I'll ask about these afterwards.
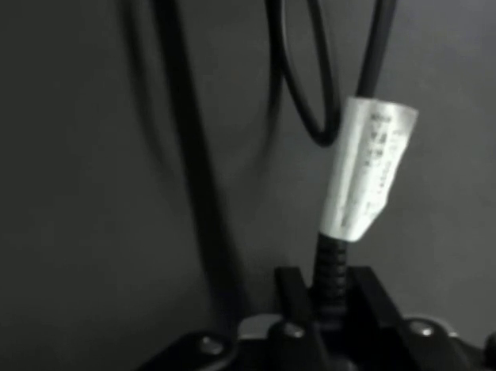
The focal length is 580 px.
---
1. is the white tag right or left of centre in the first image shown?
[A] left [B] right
B
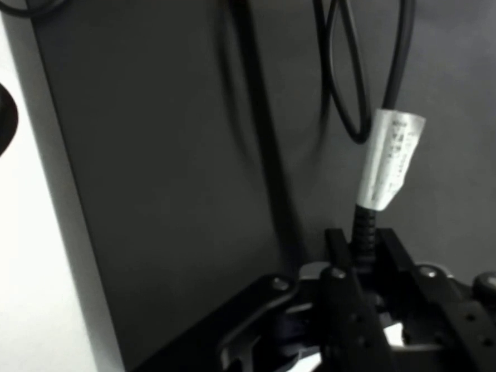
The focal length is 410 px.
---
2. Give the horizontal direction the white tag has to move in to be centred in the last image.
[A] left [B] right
A
